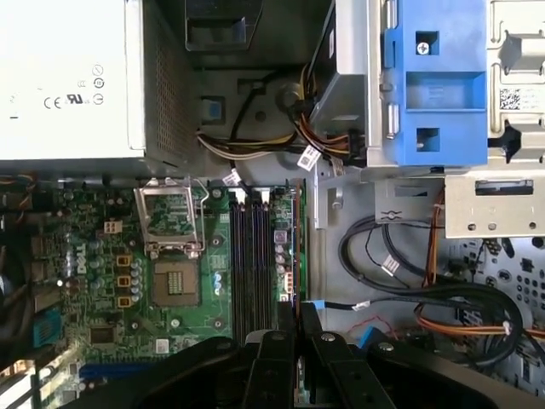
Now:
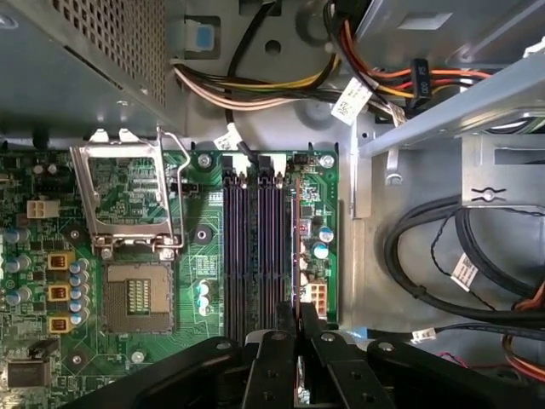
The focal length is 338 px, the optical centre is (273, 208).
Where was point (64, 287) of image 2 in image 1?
[127, 277]
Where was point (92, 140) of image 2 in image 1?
[148, 184]
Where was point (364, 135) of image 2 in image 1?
[322, 173]
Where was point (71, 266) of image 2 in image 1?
[131, 263]
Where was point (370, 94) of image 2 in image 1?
[320, 154]
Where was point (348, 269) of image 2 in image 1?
[314, 263]
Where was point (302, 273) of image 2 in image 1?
[281, 265]
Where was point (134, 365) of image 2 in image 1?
[172, 329]
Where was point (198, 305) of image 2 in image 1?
[214, 288]
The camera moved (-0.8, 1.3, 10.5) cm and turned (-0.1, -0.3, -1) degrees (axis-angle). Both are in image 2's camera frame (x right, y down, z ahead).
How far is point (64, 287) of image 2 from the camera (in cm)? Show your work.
Same point in image 1: (127, 277)
Lens distortion: small
With the camera's turn undone = (127, 277) rotated by (0.1, 0.3, 1) degrees = (128, 274)
Parallax in x = 128 − 64 = 64 px
Pixels from centre = 128 − 273 = -145 px
Depth = (focal length × move right − pixels from centre × move ahead) / parallax = (338 × (-0.8) − (-145) × 10.5) / 64 = (-270.4 − (-1522.5)) / 64 = 1252.1 / 64 = 19.6 cm
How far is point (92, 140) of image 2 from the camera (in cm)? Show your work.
Same point in image 1: (148, 184)
Lens distortion: small
With the camera's turn undone = (148, 184) rotated by (0.1, 0.3, 1) degrees = (150, 181)
Parallax in x = 150 − 92 = 58 px
Pixels from centre = 150 − 273 = -123 px
Depth = (focal length × move right − pixels from centre × move ahead) / parallax = (338 × (-0.8) − (-123) × 10.5) / 58 = (-270.4 − (-1291.5)) / 58 = 1021.1 / 58 = 17.6 cm
